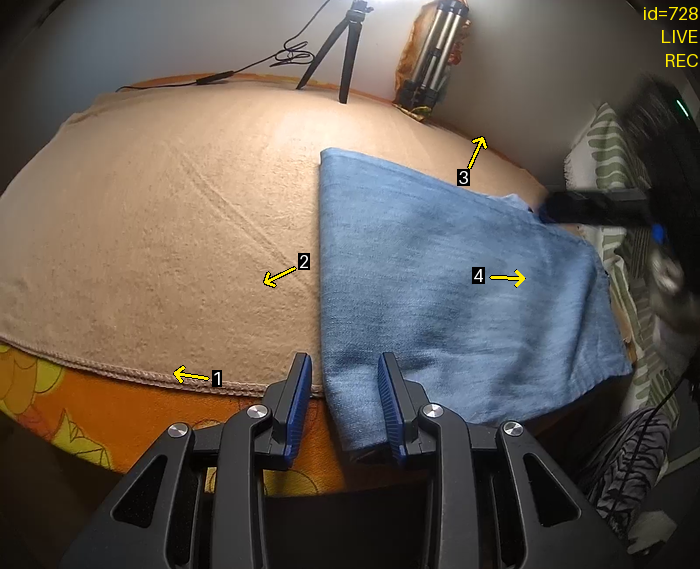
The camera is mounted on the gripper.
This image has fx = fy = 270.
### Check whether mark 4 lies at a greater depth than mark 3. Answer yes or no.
No

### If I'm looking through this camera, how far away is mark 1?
10.1cm

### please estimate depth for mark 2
14.4cm

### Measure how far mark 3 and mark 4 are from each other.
56.6cm

